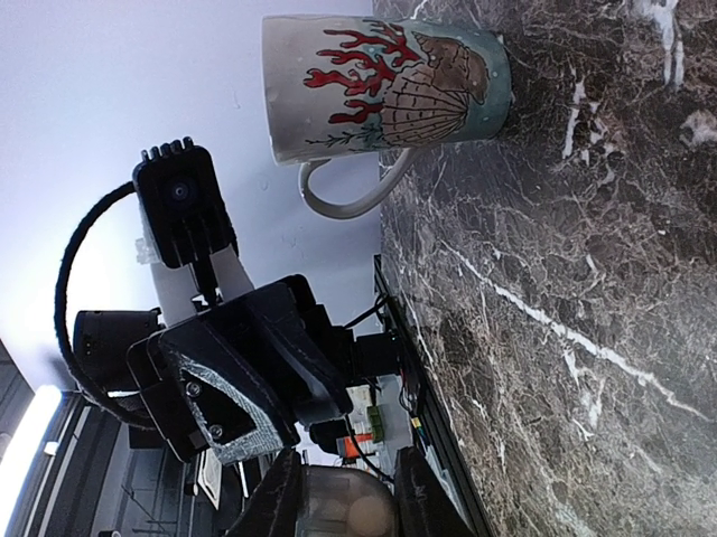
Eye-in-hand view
Looking at pixel 362,413 and the tan pill at pixel 363,517, the camera sits closer to the tan pill at pixel 363,517.
In the depth comparison of the painted white mug at pixel 381,84 and pixel 248,367, the closer one is pixel 248,367.
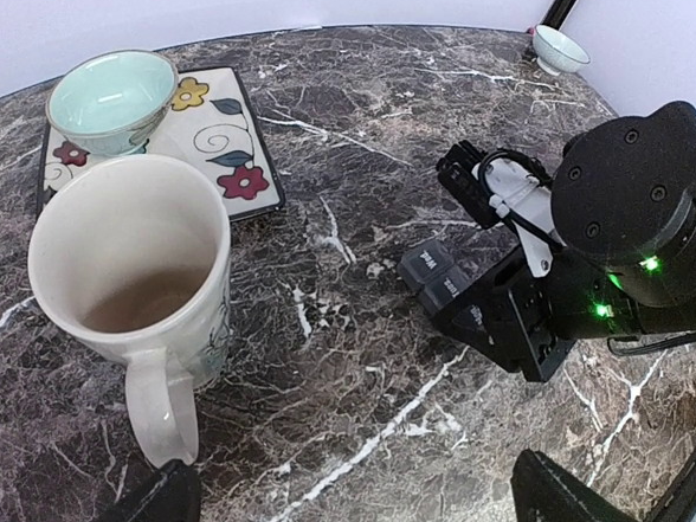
Looking at the strip at pixel 437,276 and the white mug at pixel 129,266, the camera sits closer to the white mug.
In the depth comparison of the flowered tile at pixel 223,149 and pixel 381,397, the closer one is pixel 381,397.
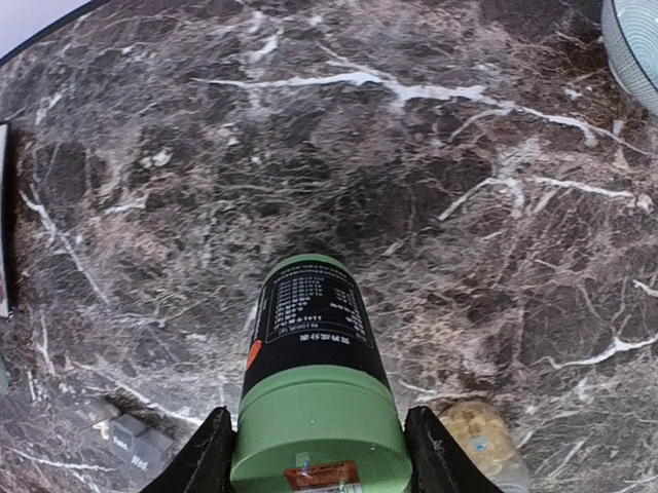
Looking at the bottle at pixel 314,380 and pixel 151,406, the camera sits closer to the bottle at pixel 314,380.
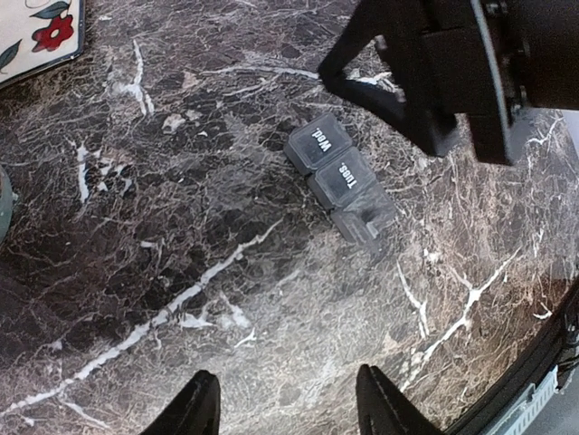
Looking at pixel 185,333 and pixel 496,190, the camera sits closer to pixel 185,333.
